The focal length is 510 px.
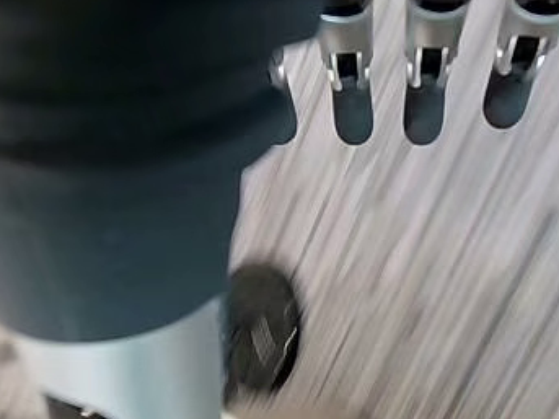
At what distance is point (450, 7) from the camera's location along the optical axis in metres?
0.149

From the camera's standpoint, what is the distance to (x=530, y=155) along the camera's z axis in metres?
0.716

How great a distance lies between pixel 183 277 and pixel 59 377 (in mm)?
20

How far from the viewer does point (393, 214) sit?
87.5 cm

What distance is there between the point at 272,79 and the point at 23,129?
1.26 inches

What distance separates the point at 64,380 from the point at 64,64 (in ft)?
0.124

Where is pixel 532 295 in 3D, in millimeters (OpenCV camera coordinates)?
(353, 120, 683)

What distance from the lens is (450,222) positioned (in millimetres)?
792

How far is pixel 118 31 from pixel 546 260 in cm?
74.2

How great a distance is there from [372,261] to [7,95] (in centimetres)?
86.6

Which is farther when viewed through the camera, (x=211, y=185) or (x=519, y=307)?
(x=519, y=307)

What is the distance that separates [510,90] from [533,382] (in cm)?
61.1

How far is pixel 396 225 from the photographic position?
86.6cm

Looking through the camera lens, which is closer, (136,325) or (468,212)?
(136,325)

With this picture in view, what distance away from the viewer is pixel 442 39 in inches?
6.30

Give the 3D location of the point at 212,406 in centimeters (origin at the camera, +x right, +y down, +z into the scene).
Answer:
(-1.0, 3.1, 7.9)

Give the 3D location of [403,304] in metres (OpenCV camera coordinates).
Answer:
(0.208, 0.158, 0.834)

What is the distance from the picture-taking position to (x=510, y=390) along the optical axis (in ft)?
2.235

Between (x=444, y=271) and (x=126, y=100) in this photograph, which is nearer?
(x=126, y=100)

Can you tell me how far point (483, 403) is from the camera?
707 millimetres

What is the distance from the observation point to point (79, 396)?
6.5 centimetres
